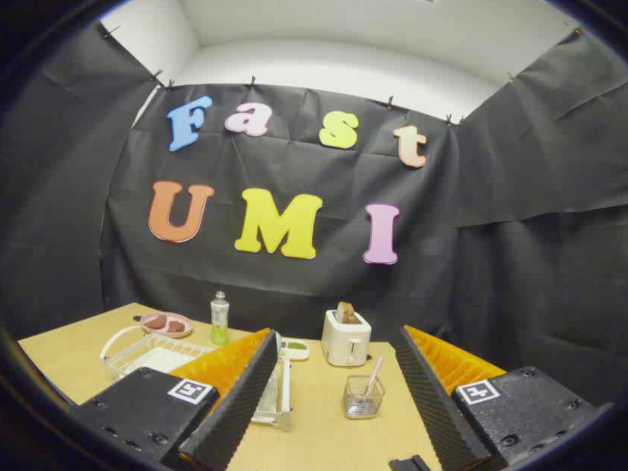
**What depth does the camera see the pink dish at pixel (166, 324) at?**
About 71.6 centimeters.

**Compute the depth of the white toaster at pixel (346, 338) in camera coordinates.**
About 66.9 centimeters.

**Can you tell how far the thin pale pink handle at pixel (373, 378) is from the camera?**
About 44.8 centimeters.

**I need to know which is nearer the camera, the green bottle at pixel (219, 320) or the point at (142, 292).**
The green bottle at pixel (219, 320).

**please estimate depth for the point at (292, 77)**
About 109.7 centimeters.

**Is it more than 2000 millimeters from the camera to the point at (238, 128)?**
No.

